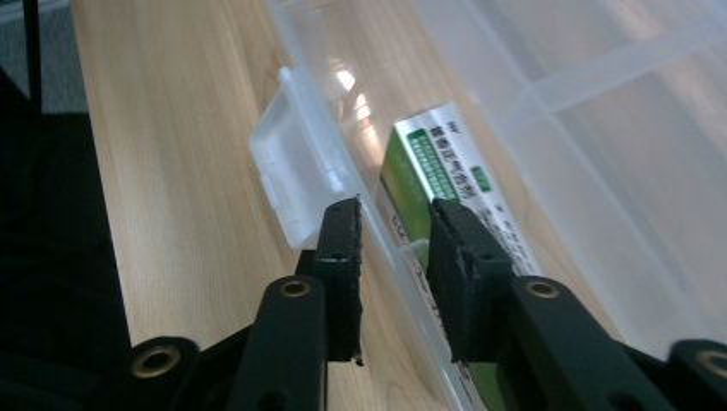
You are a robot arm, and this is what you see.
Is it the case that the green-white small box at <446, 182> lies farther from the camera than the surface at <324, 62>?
No
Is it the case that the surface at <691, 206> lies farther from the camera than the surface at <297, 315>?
Yes
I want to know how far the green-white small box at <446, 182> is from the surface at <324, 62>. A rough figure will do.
About 7in
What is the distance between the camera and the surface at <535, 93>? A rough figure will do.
About 11in
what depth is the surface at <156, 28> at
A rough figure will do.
About 12in
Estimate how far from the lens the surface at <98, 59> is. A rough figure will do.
About 11in
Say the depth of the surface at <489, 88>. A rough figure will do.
About 11in
